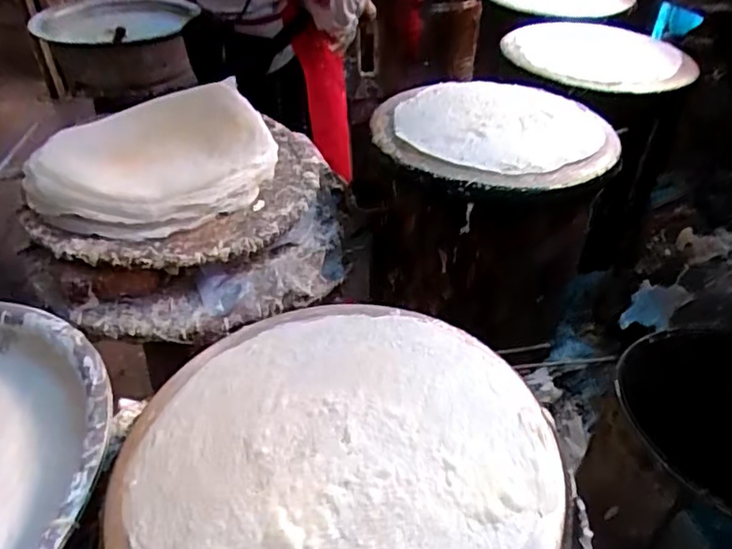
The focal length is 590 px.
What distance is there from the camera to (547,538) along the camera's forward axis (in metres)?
0.448

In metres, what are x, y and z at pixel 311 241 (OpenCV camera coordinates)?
(-0.084, -0.051, 0.909)

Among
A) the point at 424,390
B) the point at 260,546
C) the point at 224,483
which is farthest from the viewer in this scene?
the point at 424,390

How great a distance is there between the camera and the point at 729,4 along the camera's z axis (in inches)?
60.09

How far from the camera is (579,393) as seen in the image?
3.557 feet

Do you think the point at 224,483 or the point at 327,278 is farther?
the point at 327,278

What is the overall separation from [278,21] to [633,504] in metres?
1.057

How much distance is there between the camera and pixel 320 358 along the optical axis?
580 mm

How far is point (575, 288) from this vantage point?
1.367 metres

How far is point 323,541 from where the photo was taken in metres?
0.442

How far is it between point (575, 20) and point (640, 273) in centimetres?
80.2

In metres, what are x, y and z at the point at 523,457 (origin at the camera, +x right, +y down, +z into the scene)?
(0.132, 0.154, 0.497)

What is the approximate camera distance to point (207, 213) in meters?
0.843

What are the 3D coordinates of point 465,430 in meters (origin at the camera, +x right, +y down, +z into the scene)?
(0.086, 0.135, 0.512)

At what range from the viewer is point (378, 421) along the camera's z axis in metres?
0.516

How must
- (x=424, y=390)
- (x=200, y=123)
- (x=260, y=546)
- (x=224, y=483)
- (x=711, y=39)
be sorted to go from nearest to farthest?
(x=260, y=546), (x=224, y=483), (x=424, y=390), (x=200, y=123), (x=711, y=39)

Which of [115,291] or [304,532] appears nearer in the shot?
[304,532]

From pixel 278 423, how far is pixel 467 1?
1754 millimetres

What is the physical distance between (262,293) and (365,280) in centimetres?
18.8

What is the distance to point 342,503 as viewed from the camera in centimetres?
46.2

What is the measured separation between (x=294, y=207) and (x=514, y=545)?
1.941 ft

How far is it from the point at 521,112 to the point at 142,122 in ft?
2.082
